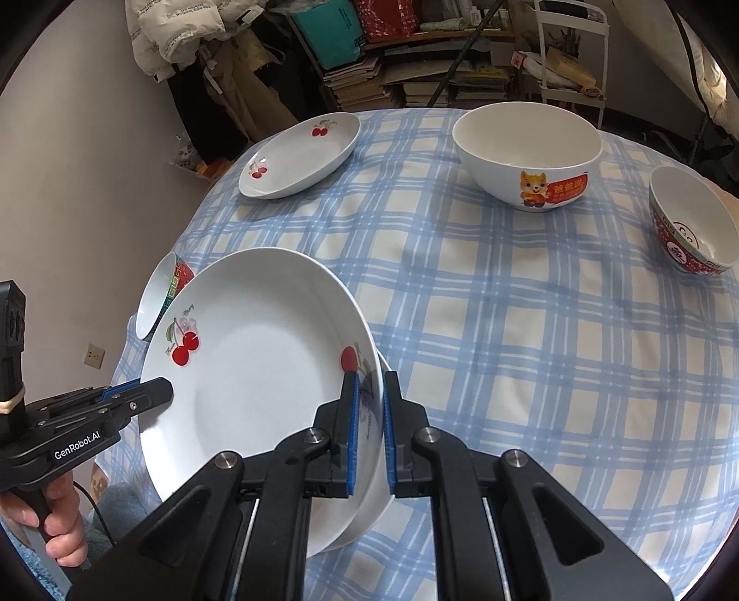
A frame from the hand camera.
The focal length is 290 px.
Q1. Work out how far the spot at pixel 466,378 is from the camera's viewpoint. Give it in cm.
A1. Estimated at 17.6 centimeters.

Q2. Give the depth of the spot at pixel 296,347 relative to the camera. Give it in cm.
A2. Looks like 16.0 centimeters.

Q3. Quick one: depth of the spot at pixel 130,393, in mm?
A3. Looks like 133 millimeters.

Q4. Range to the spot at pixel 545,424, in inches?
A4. It's 5.7 inches away.

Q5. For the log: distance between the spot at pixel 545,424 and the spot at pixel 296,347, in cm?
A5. About 16.4 centimeters.

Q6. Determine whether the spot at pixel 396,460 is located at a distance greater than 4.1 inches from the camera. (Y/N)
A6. N.

